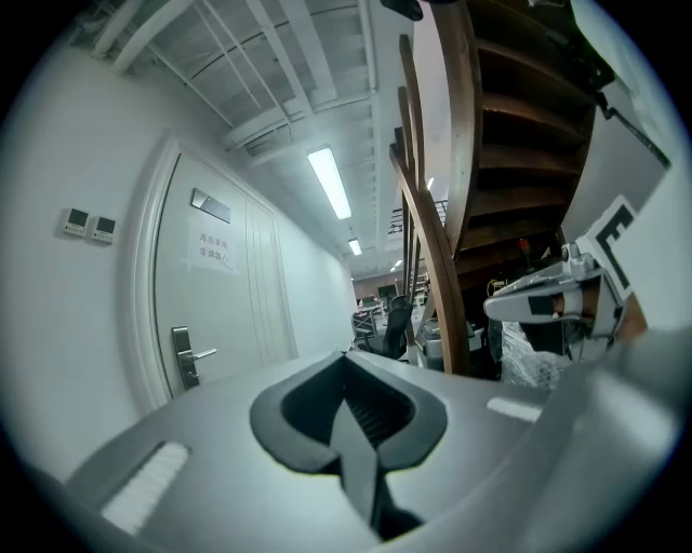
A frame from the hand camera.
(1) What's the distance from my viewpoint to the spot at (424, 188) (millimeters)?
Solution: Its depth is about 1004 millimeters.
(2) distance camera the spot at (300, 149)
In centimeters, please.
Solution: Roughly 125.6 centimeters.
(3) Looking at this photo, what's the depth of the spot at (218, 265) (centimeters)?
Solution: 72.7 centimeters.
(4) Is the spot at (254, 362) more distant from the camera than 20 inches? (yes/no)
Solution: Yes
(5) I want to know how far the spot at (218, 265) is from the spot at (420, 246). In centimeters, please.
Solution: 150.9 centimeters
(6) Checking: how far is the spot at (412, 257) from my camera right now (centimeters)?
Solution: Close to 162.6 centimeters.
